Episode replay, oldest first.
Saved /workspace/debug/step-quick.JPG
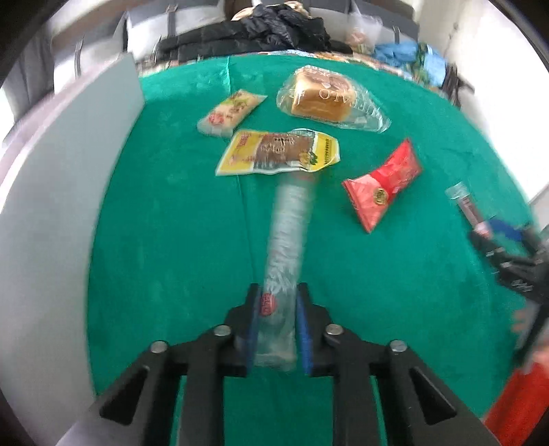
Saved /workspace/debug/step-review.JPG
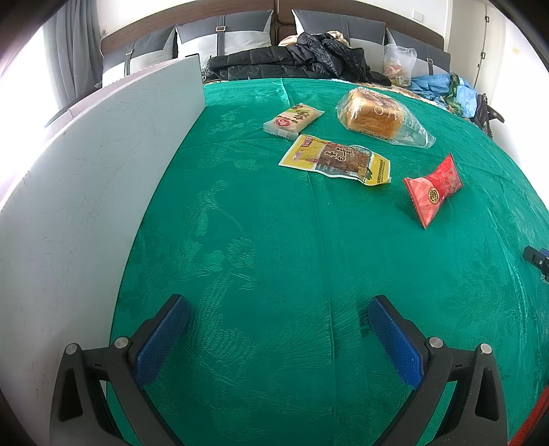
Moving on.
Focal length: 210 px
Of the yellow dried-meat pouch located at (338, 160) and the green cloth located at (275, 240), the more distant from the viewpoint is the yellow dried-meat pouch.
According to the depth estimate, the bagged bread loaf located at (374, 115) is 20.5 centimetres from the camera.
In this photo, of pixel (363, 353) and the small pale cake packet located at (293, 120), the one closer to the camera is pixel (363, 353).
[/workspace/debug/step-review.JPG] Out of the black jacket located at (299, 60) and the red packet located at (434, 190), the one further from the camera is the black jacket.
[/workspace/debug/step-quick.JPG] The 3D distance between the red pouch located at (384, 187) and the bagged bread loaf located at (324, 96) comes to 12.3 centimetres.
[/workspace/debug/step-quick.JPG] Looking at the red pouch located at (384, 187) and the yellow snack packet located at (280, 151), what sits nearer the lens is the red pouch.
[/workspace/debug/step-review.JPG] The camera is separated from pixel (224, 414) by 7.6 centimetres.
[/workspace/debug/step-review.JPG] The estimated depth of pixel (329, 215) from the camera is 15.1 centimetres.
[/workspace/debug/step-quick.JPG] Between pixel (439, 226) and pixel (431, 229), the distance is 1.5 centimetres.
